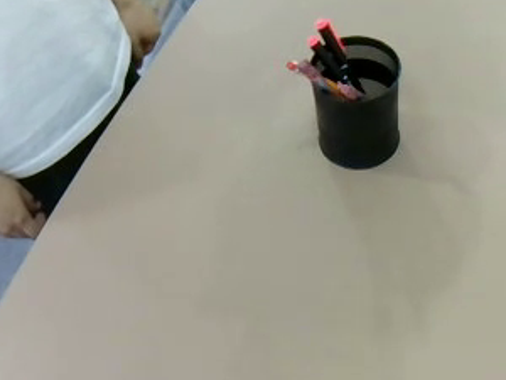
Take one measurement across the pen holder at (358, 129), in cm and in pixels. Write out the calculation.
True size ≈ 12.5 cm
Edges: (354, 168), (357, 38)
Size in the image = √((357 − 354)² + (168 − 38)²) = 130 px
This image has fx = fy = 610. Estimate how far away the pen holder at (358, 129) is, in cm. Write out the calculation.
Distance = focal length × true size / size in the image = 610 × 12.5 / 130 = 58.7 cm
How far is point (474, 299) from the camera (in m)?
0.513
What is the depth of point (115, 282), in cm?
57.6
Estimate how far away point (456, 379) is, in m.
0.484
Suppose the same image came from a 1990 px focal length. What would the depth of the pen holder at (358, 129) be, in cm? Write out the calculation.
Distance = focal length × true size / size in the image = 1990 × 12.5 / 130 = 191.3 cm
